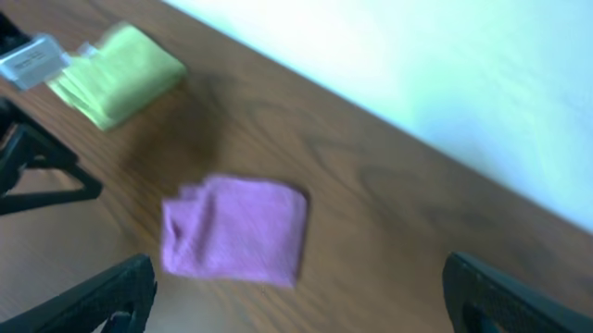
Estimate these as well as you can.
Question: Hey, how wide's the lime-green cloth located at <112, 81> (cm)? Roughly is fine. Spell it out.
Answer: Fifteen centimetres

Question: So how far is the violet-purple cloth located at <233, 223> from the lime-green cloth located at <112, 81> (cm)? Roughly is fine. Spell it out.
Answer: Twenty-eight centimetres

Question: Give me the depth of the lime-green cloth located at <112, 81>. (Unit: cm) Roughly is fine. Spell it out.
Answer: Forty-three centimetres

